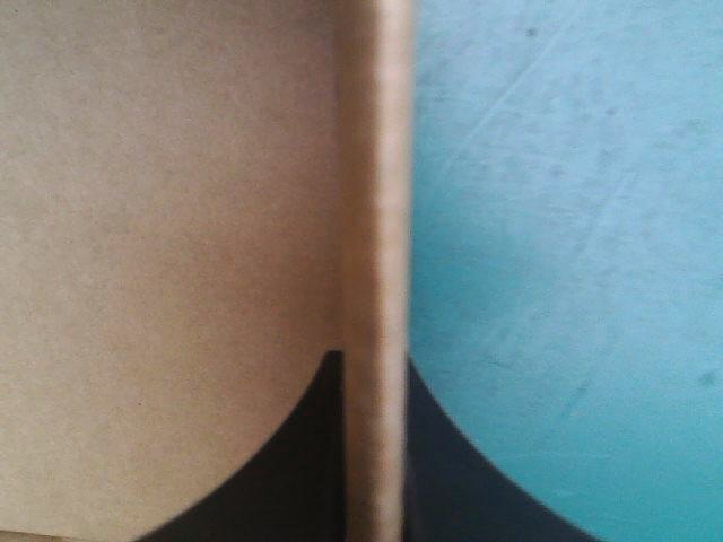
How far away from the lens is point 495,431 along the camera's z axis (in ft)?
0.575

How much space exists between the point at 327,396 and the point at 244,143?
9.2 centimetres

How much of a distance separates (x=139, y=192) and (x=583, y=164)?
13.0 centimetres

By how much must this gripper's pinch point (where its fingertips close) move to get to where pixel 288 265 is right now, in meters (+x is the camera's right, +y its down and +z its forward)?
(-0.023, -0.026, 0.049)

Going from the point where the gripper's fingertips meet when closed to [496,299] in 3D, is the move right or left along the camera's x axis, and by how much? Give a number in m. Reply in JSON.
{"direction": "right", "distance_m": 0.039}

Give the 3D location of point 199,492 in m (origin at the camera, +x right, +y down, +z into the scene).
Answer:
(-0.054, 0.083, 0.189)

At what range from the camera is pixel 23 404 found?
0.615ft

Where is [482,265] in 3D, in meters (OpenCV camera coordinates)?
(0.036, 0.006, 0.164)

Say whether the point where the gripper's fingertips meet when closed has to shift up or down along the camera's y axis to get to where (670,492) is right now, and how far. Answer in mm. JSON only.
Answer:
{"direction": "down", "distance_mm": 46}

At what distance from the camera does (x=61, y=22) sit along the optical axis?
0.154m

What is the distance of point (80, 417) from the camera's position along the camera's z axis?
190 mm

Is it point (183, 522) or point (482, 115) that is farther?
point (482, 115)

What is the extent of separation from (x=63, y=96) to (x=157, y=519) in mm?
142

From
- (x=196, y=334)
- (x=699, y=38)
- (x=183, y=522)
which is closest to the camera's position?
(x=183, y=522)

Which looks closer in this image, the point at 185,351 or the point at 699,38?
the point at 699,38

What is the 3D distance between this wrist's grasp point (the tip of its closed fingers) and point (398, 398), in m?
0.027

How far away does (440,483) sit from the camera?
7.2 cm

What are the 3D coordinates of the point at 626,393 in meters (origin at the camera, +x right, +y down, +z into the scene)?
(0.081, 0.045, 0.170)

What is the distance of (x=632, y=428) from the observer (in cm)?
17.3

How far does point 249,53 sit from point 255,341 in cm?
8.7

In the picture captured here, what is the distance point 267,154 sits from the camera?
6.45 inches

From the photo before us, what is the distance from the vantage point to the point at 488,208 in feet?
0.526

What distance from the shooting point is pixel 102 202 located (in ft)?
0.563

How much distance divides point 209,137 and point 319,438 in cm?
10.8

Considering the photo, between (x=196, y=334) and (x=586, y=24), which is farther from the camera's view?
(x=196, y=334)

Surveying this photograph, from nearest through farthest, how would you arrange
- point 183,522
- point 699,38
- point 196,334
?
point 183,522 → point 699,38 → point 196,334

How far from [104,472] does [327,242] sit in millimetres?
114
